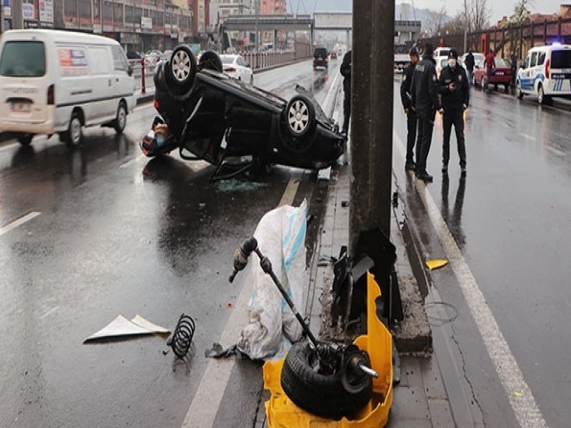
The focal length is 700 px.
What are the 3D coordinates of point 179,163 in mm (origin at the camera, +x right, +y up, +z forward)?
(-1880, 896, 12359)

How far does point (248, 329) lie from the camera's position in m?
4.68

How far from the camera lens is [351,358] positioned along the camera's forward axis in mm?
3715

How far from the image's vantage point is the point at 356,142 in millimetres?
4945

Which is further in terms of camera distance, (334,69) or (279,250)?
(334,69)

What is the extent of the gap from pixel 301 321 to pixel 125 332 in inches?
62.6

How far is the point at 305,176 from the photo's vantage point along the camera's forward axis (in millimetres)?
11195

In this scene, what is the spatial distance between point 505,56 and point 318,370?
4909cm

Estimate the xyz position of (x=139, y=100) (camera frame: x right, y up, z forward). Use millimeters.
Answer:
(-5190, 4048, 24734)

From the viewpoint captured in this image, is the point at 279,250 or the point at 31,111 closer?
the point at 279,250

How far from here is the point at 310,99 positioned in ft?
34.2

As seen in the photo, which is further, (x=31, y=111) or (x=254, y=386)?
(x=31, y=111)

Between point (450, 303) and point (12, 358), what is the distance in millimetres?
3365

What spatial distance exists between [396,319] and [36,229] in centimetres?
483

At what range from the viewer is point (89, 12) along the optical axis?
235 ft

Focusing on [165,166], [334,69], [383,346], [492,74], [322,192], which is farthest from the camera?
[334,69]

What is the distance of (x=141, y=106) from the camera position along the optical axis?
77.6 ft

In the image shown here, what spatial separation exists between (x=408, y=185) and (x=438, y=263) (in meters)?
3.82

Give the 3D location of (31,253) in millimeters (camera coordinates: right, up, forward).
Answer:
(-2575, -403, 7051)

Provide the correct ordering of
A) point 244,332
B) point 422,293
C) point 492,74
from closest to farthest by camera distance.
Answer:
point 244,332, point 422,293, point 492,74

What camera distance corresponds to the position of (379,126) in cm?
486

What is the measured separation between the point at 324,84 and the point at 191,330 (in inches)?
1278

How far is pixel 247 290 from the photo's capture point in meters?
6.06
